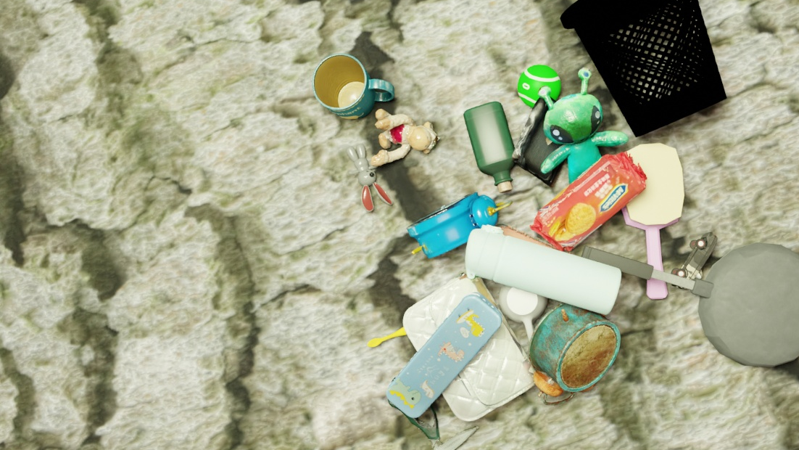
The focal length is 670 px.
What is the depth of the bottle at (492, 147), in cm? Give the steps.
Opposite edges: (481, 104), (506, 192)
Actual span across the line of sight: about 13.7 cm
Apparent span = sqrt((506 - 481)^2 + (192 - 104)^2) = 91 px
Distance from the camera = focal length * actual span / apparent span = 670 * 13.7 / 91 = 100.9 cm
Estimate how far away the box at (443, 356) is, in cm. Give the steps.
Opposite edges: (490, 302), (398, 410)
Actual span across the line of sight: about 19.5 cm
Apparent span = sqrt((490 - 398)^2 + (410 - 302)^2) = 142 px
Distance from the camera = focal length * actual span / apparent span = 670 * 19.5 / 142 = 92.0 cm
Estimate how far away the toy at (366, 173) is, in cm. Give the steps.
Opposite edges: (360, 144), (389, 205)
Actual span across the line of sight: about 10.6 cm
Apparent span = sqrt((389 - 360)^2 + (205 - 144)^2) = 68 px
Distance from the camera = focal length * actual span / apparent span = 670 * 10.6 / 68 = 104.4 cm
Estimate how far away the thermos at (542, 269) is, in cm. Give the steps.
Opposite edges: (466, 246), (619, 289)
Actual span across the line of sight: about 21.3 cm
Apparent span = sqrt((619 - 466)^2 + (289 - 246)^2) = 159 px
Distance from the camera = focal length * actual span / apparent span = 670 * 21.3 / 159 = 89.8 cm
